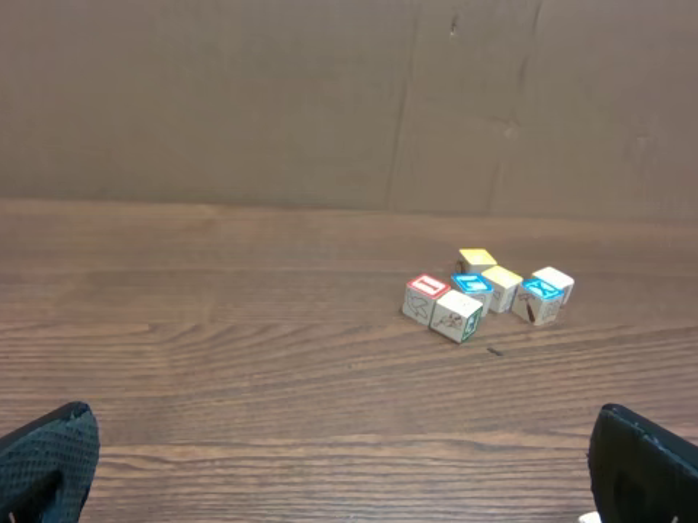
What distance is the dog block at (540, 297) from the robot's fingertips?
A: 6.1 cm
B: 11.2 cm
C: 37.7 cm
D: 20.5 cm
Answer:
C
What lateral offset separates the pale block at (455, 318) from the gripper's fingertips?
A: left 10.0 cm
B: right 10.0 cm
Answer:
B
How far ahead of your fingertips is the pale block at (455, 318), counting only the way the gripper faces?
A: 26.3 cm
B: 12.4 cm
Answer:
A
